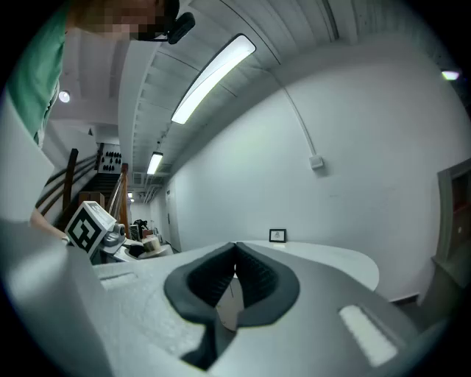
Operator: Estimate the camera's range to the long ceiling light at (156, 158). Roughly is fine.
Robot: 73 inches
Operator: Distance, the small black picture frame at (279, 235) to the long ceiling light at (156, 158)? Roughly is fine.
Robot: 94 inches
